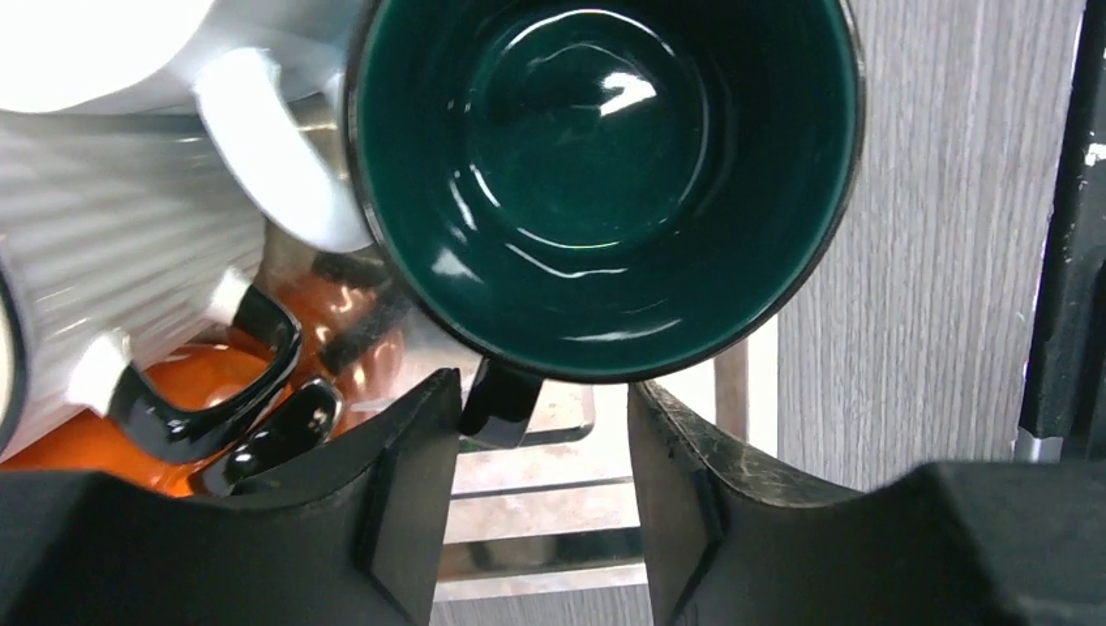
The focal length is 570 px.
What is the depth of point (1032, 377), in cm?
20.2
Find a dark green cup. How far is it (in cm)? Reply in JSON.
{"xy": [604, 146], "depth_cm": 14.2}
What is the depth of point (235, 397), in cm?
12.8
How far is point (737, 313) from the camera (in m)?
0.108
